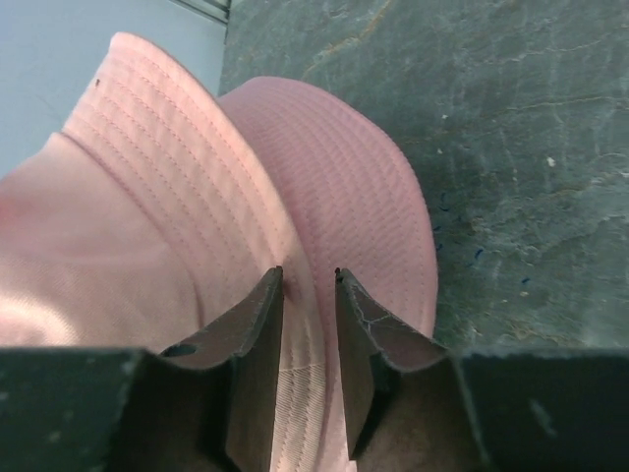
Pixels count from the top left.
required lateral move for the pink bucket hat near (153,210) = left
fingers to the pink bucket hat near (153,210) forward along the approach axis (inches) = 0.6
